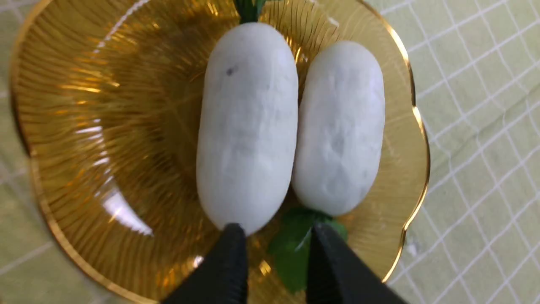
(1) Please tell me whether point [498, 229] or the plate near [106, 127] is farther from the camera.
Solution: The more distant is point [498, 229].
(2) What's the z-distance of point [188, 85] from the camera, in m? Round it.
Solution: Point [188, 85] sits about 0.24m away.
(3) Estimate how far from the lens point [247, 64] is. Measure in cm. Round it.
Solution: The camera is 20cm from point [247, 64].
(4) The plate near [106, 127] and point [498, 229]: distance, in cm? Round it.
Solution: I'd say 35cm.
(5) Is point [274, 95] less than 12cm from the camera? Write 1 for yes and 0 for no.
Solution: 0
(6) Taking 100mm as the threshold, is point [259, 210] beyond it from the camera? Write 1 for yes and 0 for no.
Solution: 1
